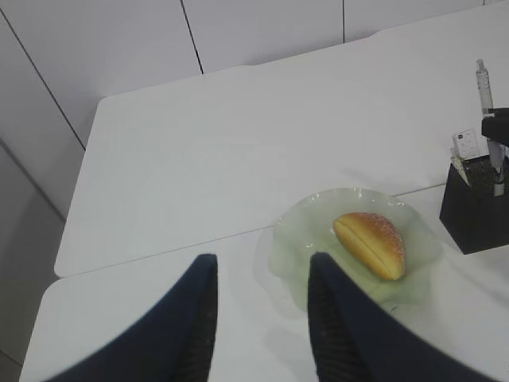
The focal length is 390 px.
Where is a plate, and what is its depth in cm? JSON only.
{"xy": [303, 231], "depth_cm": 58.3}
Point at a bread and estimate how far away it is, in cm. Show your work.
Location: (368, 235)
Opposite edges: (347, 214), (403, 270)
Size in pixels = √((403 - 347)² + (270 - 214)²) = 79 px
Physical size ≈ 10.2 cm
Depth = focal length × physical size / size in pixels = 390 × 10.2 / 79 = 50.4 cm
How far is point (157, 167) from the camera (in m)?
0.81
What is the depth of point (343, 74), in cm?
93.9
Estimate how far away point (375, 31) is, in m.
1.06
